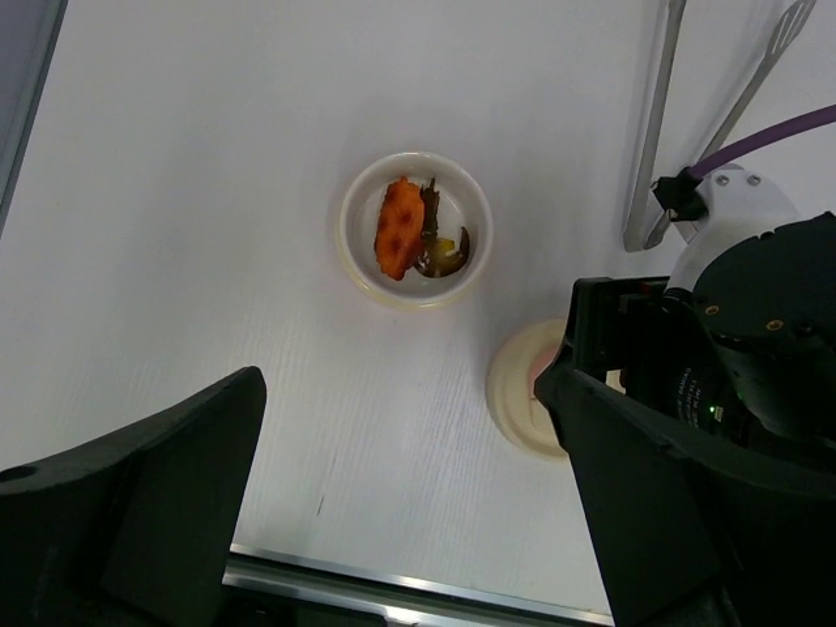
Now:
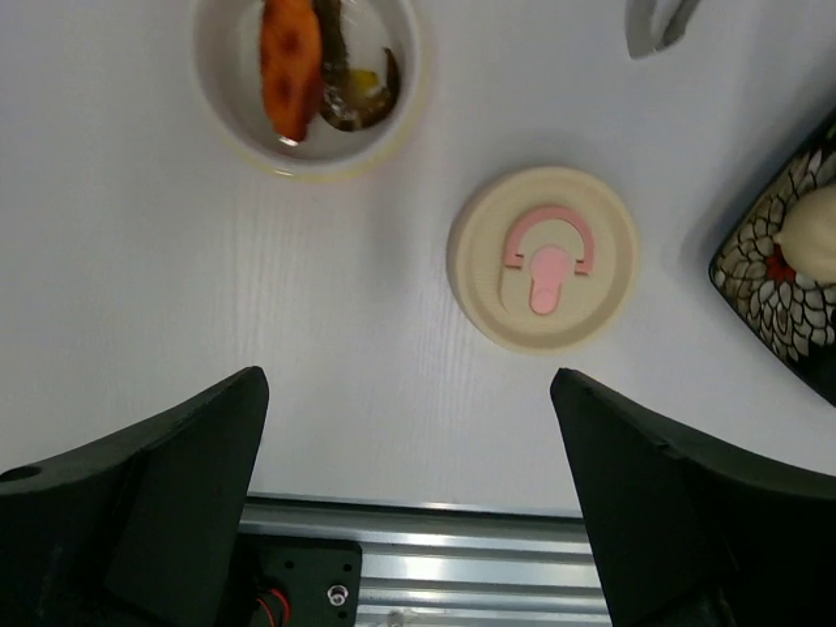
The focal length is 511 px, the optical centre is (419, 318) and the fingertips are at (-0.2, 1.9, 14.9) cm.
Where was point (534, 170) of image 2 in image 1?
[552, 320]
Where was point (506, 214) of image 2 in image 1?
[531, 351]
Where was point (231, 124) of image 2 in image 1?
[355, 261]
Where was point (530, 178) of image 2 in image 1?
[549, 325]
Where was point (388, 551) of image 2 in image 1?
out of view
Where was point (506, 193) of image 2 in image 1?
[532, 335]
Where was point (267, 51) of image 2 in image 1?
[385, 220]
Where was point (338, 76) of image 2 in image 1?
[430, 241]
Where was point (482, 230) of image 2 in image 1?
[515, 362]
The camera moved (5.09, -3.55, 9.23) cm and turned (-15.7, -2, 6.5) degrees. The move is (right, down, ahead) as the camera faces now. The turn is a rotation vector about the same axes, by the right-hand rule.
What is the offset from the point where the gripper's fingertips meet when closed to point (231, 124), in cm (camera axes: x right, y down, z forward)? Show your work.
Match in image 1: (355, 261)
Lens distortion: small
Without the rotation = (355, 261) rotated by (15.7, 2, -6.5) degrees = (355, 119)
Disparity in x = 355 - 231 = 124 px
Pixels from centre = 355 - 419 = -64 px
Depth = (focal length × move right - pixels from centre × move ahead) / disparity = (511 × 5.09 - (-64) × 9.23) / 124 = (2600.99 - (-590.72)) / 124 = 3191.71 / 124 = 25.7 cm
Right of the camera ≈ -9.6 cm
Down from the camera ≈ -9.8 cm
From the fingertips = (right, down, depth) - fingertips = (-9.6, -9.8, 25.7) - (-0.2, 1.9, 14.9) = (-9.4, -11.7, 10.8) cm
Would the fingertips close on that exact spot? no
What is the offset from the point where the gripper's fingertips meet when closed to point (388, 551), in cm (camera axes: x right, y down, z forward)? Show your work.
Match in image 1: out of view, so can't triangulate
Depth by eye ≈ 36.3 cm
Right of the camera = (x - centre x) × depth / focal length = (388 - 419) × 36.3 / 511 = -2.2 cm
Down from the camera = (y - centre y) × depth / focal length = (551 - 318) × 36.3 / 511 = 16.6 cm
From the fingertips = (right, down, depth) - fingertips = (-2.2, 16.6, 36.3) - (-0.2, 1.9, 14.9) = (-2.0, 14.7, 21.4) cm
Would the fingertips close on that exact spot? no
